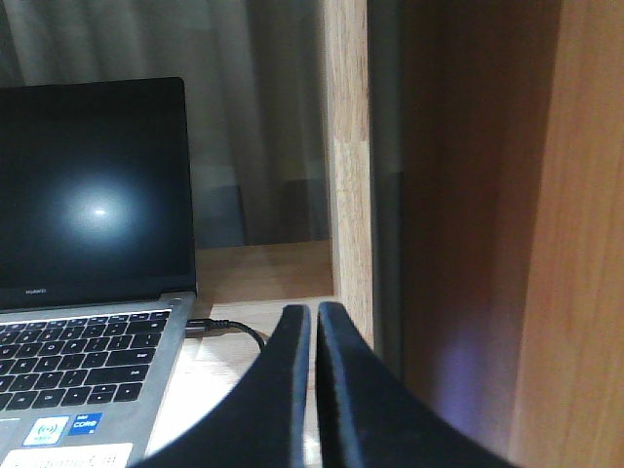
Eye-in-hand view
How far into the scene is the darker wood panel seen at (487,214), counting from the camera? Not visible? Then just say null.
roughly 0.444 metres
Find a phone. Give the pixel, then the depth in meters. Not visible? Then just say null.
null
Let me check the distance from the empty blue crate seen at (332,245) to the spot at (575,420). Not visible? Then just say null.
null
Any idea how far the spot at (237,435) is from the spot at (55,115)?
roughly 0.498 metres
